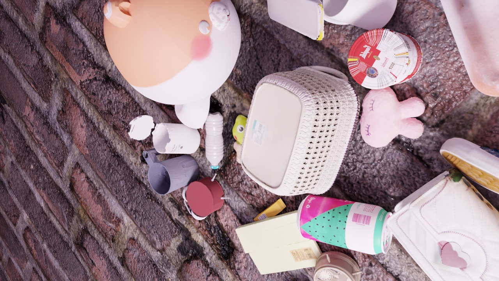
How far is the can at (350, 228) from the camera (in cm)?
68.3
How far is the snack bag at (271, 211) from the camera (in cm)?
82.2
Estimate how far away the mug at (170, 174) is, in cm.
92.7
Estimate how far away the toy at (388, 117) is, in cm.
61.6
